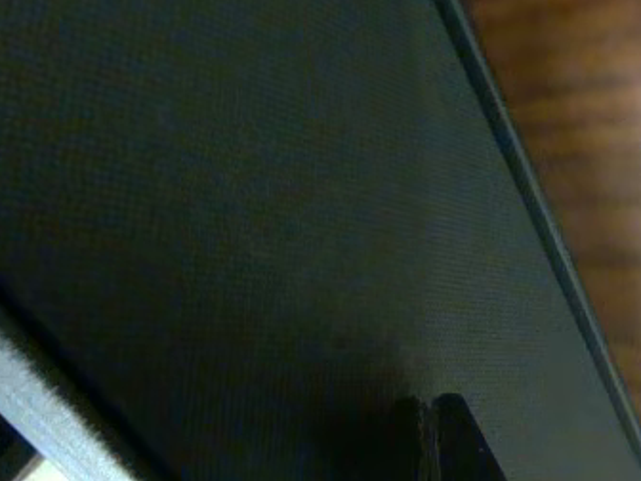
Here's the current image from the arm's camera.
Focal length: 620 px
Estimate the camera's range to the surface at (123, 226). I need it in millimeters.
Approximately 70 mm
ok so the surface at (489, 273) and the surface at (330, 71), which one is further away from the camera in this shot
The surface at (489, 273)
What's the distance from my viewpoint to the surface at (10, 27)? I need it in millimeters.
Approximately 63 mm
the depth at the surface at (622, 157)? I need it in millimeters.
Approximately 98 mm
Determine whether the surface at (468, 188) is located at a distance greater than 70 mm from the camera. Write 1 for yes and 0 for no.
1
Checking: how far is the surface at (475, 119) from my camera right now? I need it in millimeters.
Approximately 106 mm
